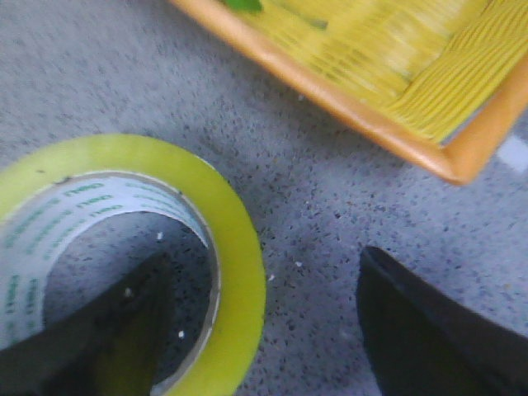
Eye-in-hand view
Operator: Check whether the end effector's approach axis comes within 4 centimeters of the tape.
Robot: No.
